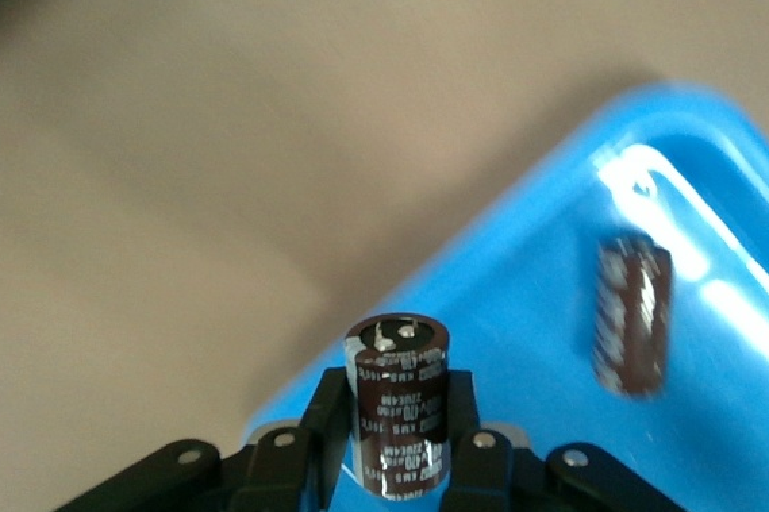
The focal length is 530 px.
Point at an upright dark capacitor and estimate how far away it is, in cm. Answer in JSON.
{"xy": [396, 384], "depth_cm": 13.9}
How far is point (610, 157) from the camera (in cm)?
19.2
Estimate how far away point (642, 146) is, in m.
0.20
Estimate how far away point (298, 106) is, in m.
0.23
